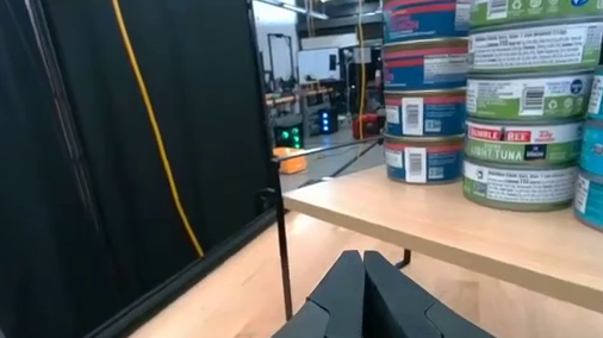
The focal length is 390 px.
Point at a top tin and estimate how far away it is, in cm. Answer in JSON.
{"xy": [427, 13], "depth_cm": 31.9}
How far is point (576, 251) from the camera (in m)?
0.223
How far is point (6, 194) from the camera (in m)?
1.107
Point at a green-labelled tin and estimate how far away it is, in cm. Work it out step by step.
Location: (511, 187)
Endpoints: (519, 209), (520, 165)
Size in pixels = √((520 − 519)² + (209 − 165)²) = 44 px
True size ≈ 3.3 cm
Distance = focal length × true size / size in pixels = 390 × 3.3 / 44 = 29.2 cm
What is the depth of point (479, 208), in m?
0.300
